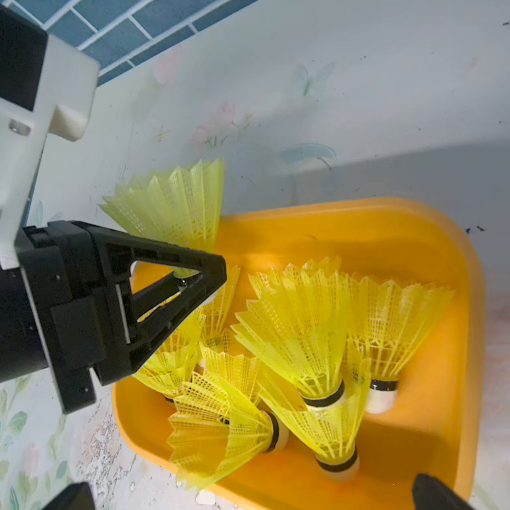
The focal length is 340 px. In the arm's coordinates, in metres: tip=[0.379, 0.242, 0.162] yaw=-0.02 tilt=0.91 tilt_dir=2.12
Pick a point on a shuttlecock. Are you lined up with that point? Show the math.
Shuttlecock: at (175, 204)
Where the gripper would land if lowered vertically: (378, 443)
Offset right in the image ≈ -0.082 m
Offset up in the image ≈ 0.132 m
Image right, in the arm's axes = (cos(yaw), sin(yaw)) = (cos(-0.02), sin(-0.02)) = (1.000, -0.020)
Image up, in the arm's axes = (-sin(yaw), cos(yaw)) = (0.020, 1.000)
Move = offset right × image right + offset up × image up = -0.082 × (1.000, -0.020) + 0.132 × (0.020, 1.000) = (-0.079, 0.134) m
Goal = tip + move = (0.379, 0.242) + (-0.079, 0.134) = (0.300, 0.376) m
Distance to move = √((-0.079)² + 0.134²) = 0.156 m
Lined up (within 0.02 m)? 0.156 ≥ 0.02, so no
